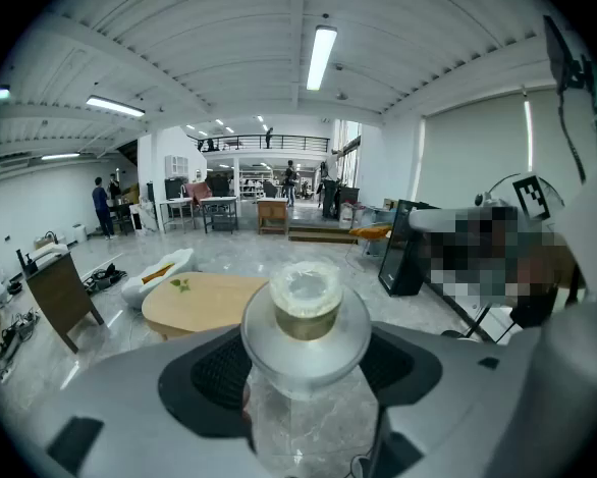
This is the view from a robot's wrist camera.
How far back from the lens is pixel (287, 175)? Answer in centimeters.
536.8 centimeters.
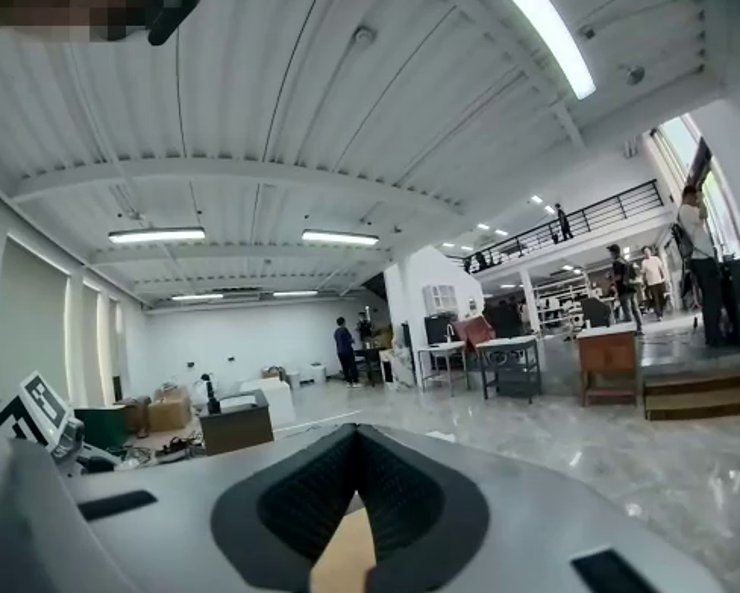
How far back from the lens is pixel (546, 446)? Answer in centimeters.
145.9 centimeters.
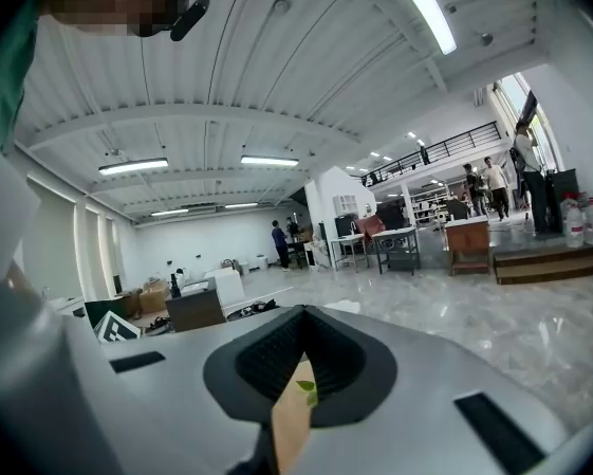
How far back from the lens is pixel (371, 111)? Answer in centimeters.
224.6 centimeters.
